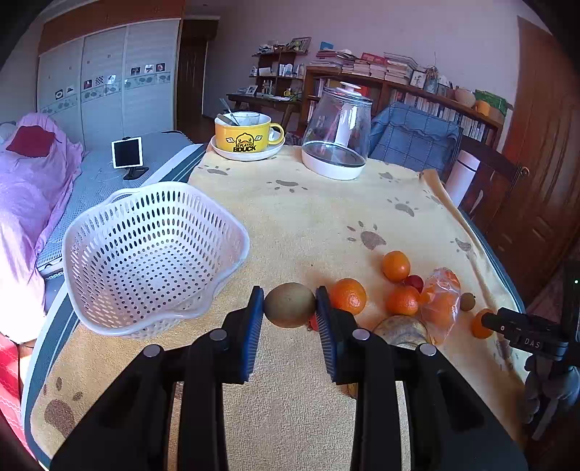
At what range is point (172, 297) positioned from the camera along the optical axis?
0.658ft

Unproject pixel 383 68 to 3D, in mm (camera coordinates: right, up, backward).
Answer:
(640, 1130, -1067)

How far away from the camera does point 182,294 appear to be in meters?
0.206

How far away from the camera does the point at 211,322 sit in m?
0.192

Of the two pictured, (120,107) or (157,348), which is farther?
(120,107)

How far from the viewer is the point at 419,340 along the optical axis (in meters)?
0.184

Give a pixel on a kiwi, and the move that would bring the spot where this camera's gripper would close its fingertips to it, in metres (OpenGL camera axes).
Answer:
(289,305), offset (0.001, 0.000, 0.020)

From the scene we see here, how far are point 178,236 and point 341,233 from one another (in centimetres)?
22.7

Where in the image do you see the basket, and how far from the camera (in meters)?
(152, 254), 0.234 meters

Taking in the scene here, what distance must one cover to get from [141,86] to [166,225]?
3482mm

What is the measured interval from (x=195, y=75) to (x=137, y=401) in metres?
5.756

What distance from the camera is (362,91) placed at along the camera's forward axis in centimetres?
136.2

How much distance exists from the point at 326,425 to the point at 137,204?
0.291 metres

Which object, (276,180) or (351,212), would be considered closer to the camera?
(351,212)

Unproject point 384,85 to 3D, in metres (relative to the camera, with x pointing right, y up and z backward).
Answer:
(0.638, 1.007, -1.127)

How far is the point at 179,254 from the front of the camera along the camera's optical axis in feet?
0.805

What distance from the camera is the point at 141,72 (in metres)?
2.003

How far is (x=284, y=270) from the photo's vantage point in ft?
0.849

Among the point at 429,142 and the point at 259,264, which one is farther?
the point at 429,142
